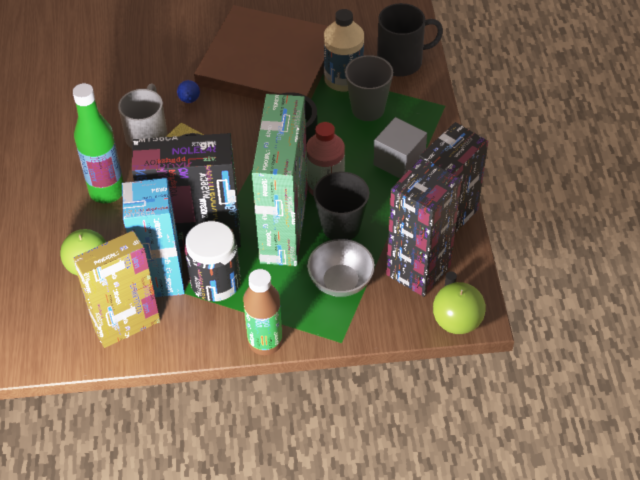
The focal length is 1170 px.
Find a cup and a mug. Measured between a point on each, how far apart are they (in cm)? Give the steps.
Cup: pixel (368, 86), depth ≈ 204.4 cm
Mug: pixel (407, 44), depth ≈ 203.8 cm
Gap across the image ≈ 9.9 cm
Depth gap = 204.4 − 203.8 = 0.6 cm
Distance = √(gap across the image² + depth gap²) = √(9.9² + 0.6²) = 9.9 cm
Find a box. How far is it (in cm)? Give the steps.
Pixel: (280, 179)
Opposite edges: (279, 95), (279, 264)
Span in pixels = 264 − 95 = 169 px
Real span ≈ 26.6 cm
Depth = focal length × real span / span in pixels = 1170 × 26.6 / 169 = 184.2 cm
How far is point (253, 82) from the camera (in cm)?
205.2
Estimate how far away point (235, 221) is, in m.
1.811
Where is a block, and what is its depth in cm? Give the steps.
Pixel: (399, 147)
Opposite edges: (386, 171), (409, 125)
Span in pixels = √((409 − 386)² + (171 − 125)²) = 51 px
Real span ≈ 8.6 cm
Depth = focal length × real span / span in pixels = 1170 × 8.6 / 51 = 197.3 cm
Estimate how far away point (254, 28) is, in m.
2.137
